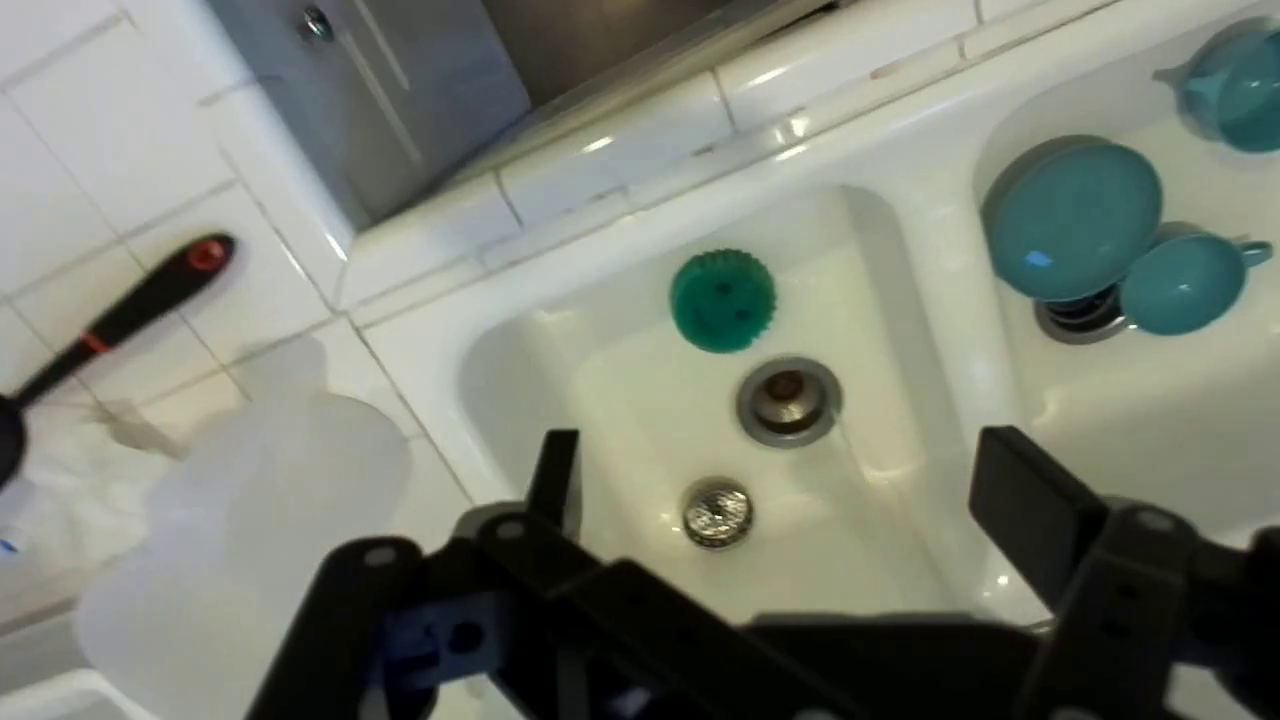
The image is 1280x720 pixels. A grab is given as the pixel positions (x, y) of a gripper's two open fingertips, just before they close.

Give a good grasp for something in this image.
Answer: [[91, 303], [142, 350]]

